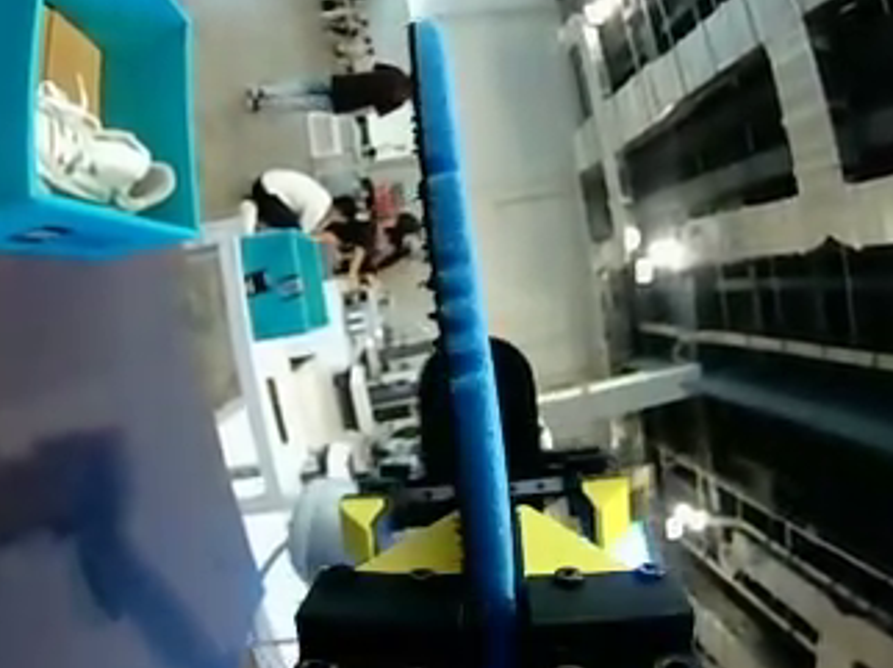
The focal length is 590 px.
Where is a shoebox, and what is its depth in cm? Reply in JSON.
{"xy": [284, 270], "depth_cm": 148.2}
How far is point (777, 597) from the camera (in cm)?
642.6
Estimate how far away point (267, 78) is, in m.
5.386
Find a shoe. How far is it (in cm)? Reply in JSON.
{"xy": [95, 162], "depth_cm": 44.1}
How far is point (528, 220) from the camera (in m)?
8.889
